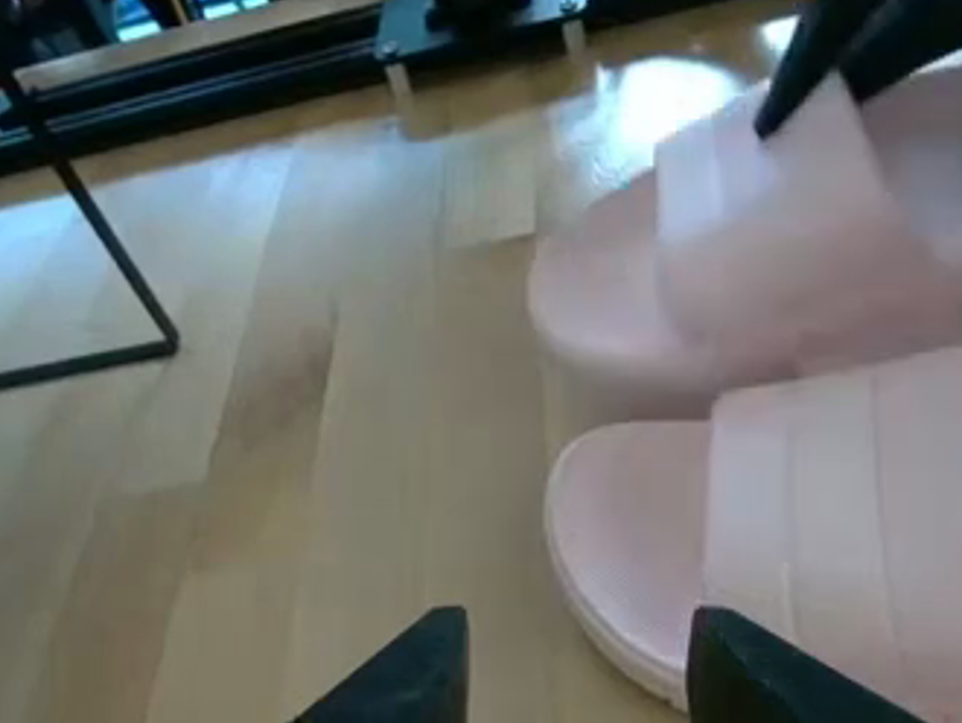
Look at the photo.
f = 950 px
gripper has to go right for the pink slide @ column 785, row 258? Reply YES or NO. YES.
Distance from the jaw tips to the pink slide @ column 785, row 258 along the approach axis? 197 millimetres.
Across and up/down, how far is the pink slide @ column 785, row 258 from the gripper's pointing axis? 77 millimetres to the right, 24 millimetres up.
